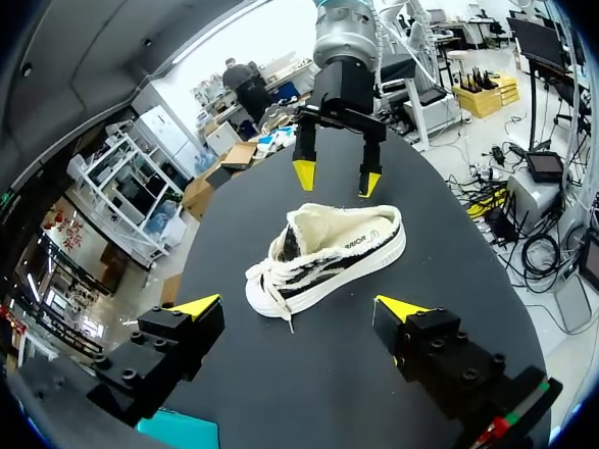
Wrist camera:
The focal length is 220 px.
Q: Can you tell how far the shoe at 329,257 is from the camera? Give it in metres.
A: Approx. 0.235 m.
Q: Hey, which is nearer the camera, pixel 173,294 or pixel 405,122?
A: Pixel 173,294.
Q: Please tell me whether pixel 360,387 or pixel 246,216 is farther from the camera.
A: Pixel 246,216.
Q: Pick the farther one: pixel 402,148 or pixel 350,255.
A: Pixel 402,148.
